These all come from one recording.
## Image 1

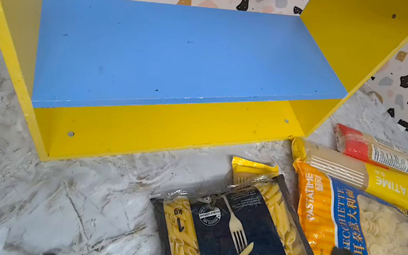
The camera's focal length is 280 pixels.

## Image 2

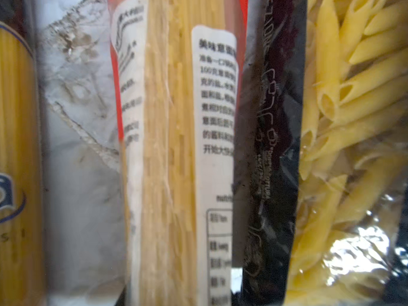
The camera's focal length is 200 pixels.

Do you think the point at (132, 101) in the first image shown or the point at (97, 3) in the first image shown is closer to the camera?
point at (132, 101) in the first image shown
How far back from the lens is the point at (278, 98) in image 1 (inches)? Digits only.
17.5
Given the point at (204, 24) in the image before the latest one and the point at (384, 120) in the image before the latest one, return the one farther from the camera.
point at (384, 120) in the image before the latest one
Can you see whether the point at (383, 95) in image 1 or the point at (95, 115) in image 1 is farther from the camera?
point at (383, 95) in image 1
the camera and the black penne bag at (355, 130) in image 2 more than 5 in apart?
no
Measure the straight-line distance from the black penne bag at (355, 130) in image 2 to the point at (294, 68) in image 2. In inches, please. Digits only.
1.6
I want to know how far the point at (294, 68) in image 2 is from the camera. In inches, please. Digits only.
4.4
